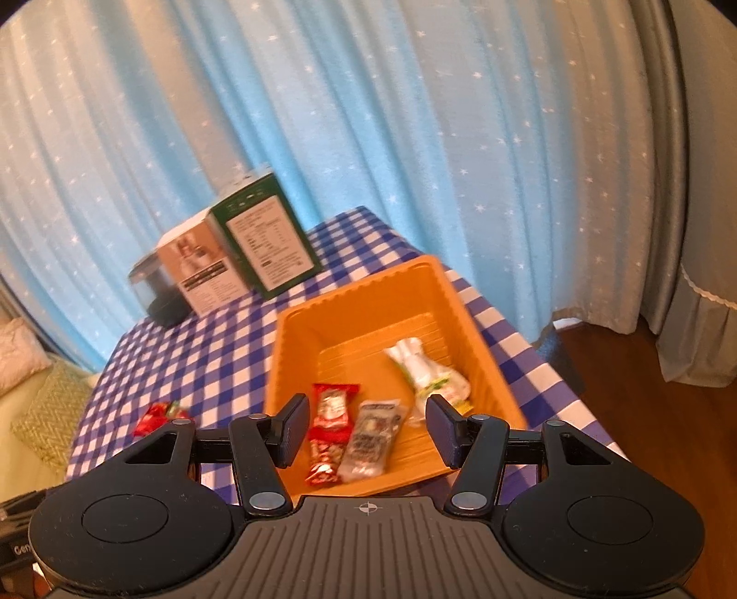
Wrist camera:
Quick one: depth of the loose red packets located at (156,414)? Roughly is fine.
Roughly 468 millimeters.
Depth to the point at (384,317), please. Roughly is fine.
Roughly 441 millimeters.
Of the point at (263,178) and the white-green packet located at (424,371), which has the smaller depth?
That's the white-green packet located at (424,371).
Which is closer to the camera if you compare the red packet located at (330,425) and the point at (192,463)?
Closer: the point at (192,463)
